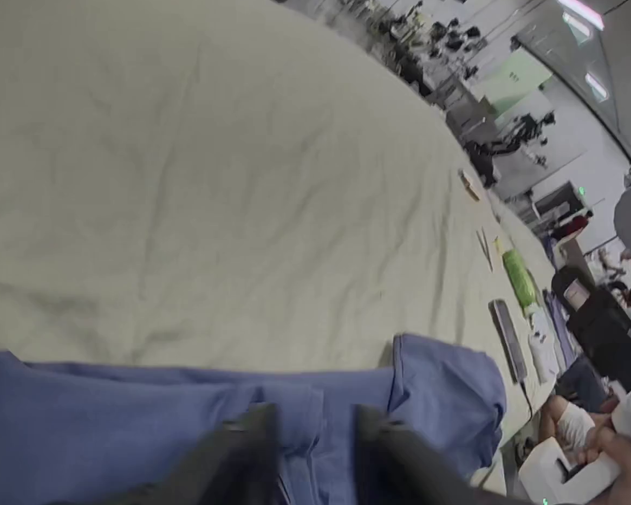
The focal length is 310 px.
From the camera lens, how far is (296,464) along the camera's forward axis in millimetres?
168

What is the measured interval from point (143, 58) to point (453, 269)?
53.0cm

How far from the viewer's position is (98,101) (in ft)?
0.704

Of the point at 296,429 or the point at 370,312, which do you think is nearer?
the point at 296,429

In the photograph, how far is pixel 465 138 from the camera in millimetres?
4903

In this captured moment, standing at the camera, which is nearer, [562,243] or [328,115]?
[328,115]

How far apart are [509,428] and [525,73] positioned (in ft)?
19.429

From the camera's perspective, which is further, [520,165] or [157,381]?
[520,165]

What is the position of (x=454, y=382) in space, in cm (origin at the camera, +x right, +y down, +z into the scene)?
(14.6, 13.5, 28.1)

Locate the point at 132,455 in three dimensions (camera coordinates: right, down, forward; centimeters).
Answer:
(-9.8, 10.6, 12.0)

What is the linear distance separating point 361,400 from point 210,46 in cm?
47.8

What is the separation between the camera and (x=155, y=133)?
0.789 feet

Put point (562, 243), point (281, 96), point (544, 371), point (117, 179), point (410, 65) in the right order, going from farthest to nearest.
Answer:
point (410, 65)
point (562, 243)
point (544, 371)
point (281, 96)
point (117, 179)

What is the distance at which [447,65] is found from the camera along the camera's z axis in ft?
13.618

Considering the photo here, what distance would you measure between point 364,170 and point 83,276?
380 millimetres

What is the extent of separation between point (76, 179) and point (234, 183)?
0.451ft

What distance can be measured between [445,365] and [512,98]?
18.543 ft

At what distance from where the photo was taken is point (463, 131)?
4.964 meters

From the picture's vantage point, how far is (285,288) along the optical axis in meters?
0.250

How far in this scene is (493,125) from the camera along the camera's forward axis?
4.405 m

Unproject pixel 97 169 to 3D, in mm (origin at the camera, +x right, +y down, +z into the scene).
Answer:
(-165, -66, 191)

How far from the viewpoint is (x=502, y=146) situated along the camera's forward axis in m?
3.700

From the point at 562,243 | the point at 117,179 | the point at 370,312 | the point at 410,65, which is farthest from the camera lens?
the point at 410,65
